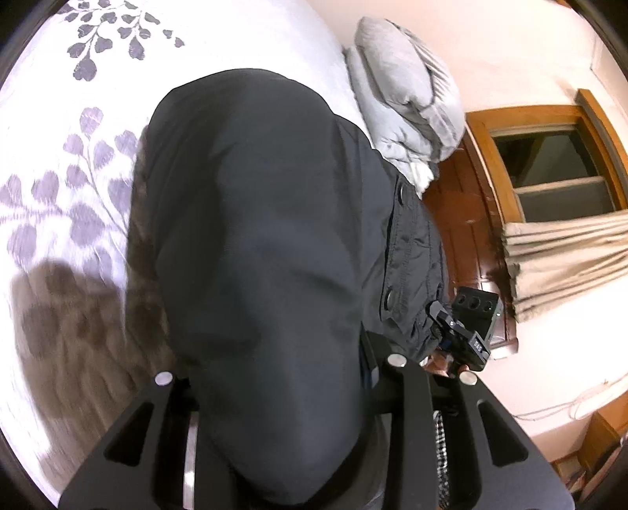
[request] I want the depth gap: how far behind point x=291, y=329 is point x=459, y=201? Report lengths in centimetres. Leave out the unit.
[reply] 124.8
[request] How far is point x=450, y=156 from where the picture was taken? Report lengths in centimetres. Leave out the unit.
[reply] 138.7
[request] checking depth order, point x=311, y=410 or point x=275, y=70 nearer the camera?
[reply] point x=311, y=410
[request] point x=498, y=166 or the pants at x=259, y=251 nearer to camera
[reply] pants at x=259, y=251
[request] How far away from the viewer does point x=470, y=185 sit? Report lengths in centimetres. Leave out the unit.
[reply] 132.0
